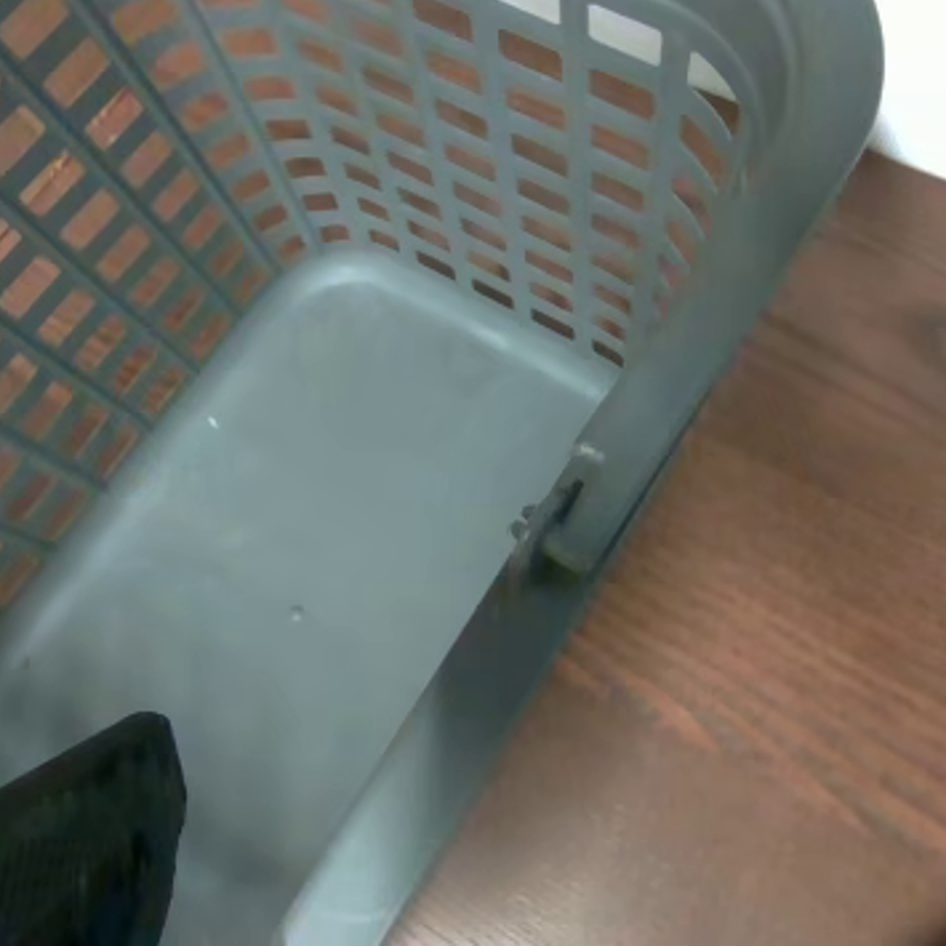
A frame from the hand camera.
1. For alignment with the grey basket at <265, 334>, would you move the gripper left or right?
That's left.
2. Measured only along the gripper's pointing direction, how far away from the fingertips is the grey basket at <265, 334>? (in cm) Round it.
37 cm forward.
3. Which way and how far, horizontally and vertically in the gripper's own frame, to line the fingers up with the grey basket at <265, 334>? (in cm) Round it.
Move the gripper 17 cm left and 7 cm down.
